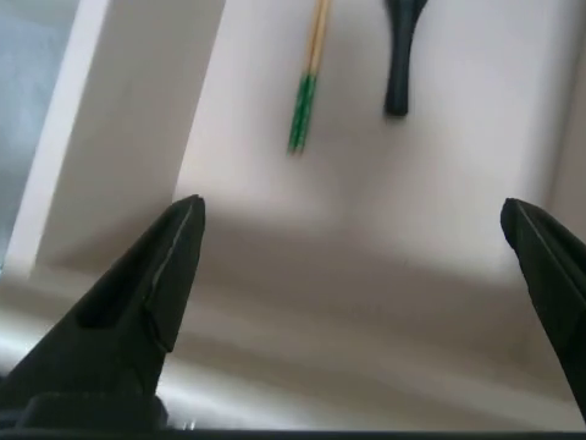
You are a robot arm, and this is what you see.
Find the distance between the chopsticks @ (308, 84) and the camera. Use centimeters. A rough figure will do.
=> 36
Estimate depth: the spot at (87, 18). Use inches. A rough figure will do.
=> 10
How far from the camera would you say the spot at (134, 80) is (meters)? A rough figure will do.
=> 0.29
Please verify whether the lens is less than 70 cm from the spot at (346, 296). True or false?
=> True.
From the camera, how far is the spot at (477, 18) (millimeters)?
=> 351
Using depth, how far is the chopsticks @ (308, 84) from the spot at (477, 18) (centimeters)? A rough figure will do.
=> 17
